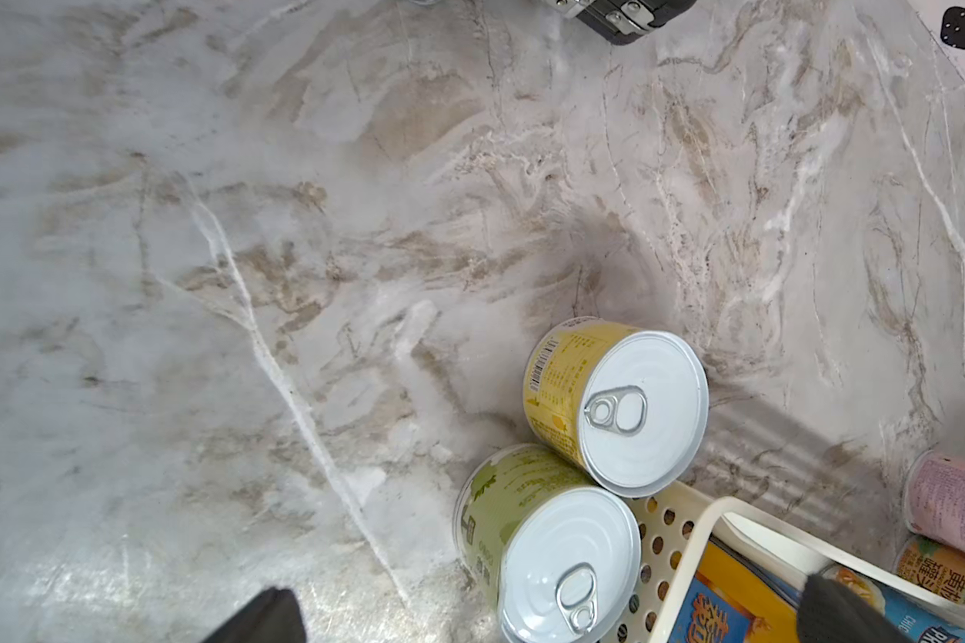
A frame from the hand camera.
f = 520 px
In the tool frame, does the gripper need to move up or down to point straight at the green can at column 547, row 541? In the tool frame, pointing straight at the green can at column 547, row 541 requires the gripper to move down.
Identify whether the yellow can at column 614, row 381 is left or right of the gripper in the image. The yellow can at column 614, row 381 is positioned to the gripper's right.
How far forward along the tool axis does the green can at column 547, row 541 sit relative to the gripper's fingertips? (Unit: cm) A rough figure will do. Only counting the approach direction, the green can at column 547, row 541 is forward of the fingertip plane by 10cm.
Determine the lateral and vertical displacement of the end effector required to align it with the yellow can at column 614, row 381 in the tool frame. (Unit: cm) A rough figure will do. The alignment correction needed for the yellow can at column 614, row 381 in the gripper's own frame is 3cm to the right and 4cm down.
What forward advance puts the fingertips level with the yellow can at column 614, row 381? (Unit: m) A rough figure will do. Projected onto the approach axis, the distance from the fingertips to the yellow can at column 614, row 381 comes to 0.14m.
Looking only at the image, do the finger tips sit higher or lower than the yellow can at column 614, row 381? The finger tips are lower in the image.
